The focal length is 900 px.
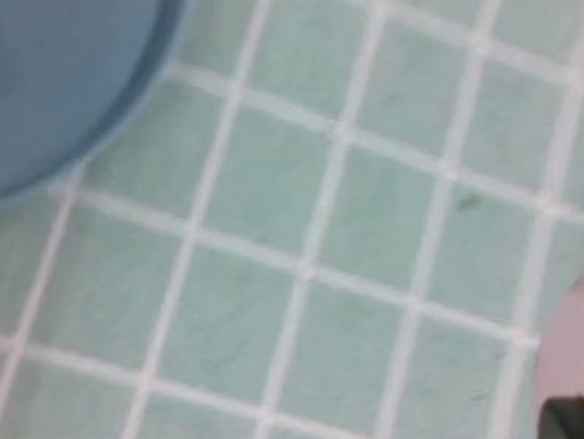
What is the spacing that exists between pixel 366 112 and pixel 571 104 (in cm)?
8.4

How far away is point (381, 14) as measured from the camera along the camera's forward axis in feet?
1.067

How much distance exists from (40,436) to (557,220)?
194mm

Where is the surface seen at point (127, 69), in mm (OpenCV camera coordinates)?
(-53, -48, 293)

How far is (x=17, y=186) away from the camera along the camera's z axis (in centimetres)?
27.5

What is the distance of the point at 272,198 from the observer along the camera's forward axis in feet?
0.982

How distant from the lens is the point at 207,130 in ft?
0.972

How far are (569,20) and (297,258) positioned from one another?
0.147 metres

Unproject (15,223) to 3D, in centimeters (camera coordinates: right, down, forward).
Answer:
(-8.3, 0.1, 27.0)

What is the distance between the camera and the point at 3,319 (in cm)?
26.4

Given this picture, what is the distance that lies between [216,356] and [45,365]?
52mm

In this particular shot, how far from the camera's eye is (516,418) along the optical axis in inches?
12.29

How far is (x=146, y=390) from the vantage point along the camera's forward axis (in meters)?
0.273

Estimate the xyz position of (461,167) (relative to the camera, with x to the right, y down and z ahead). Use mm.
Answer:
(60, -18, 323)

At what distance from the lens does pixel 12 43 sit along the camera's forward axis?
27.9 cm

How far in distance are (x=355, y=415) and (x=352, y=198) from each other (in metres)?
0.072

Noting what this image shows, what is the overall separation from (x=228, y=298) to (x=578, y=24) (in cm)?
17.6

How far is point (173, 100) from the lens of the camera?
0.295 meters
